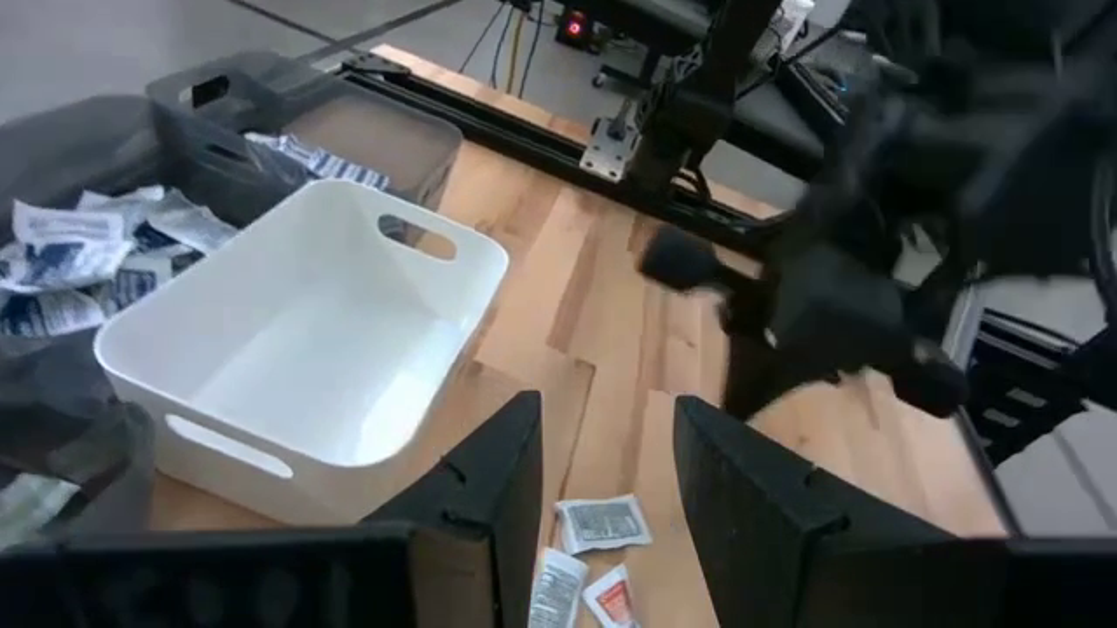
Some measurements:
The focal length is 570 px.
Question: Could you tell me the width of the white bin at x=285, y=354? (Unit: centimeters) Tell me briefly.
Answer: About 15.4 cm.

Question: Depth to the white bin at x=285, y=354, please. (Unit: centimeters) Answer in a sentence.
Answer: The white bin at x=285, y=354 sits about 35.2 cm away.

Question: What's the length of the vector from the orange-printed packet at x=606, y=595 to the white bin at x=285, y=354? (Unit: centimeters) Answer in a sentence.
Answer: They're about 24.0 cm apart.

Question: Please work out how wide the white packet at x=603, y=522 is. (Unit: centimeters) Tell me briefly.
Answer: About 2.7 cm, judging by the image.

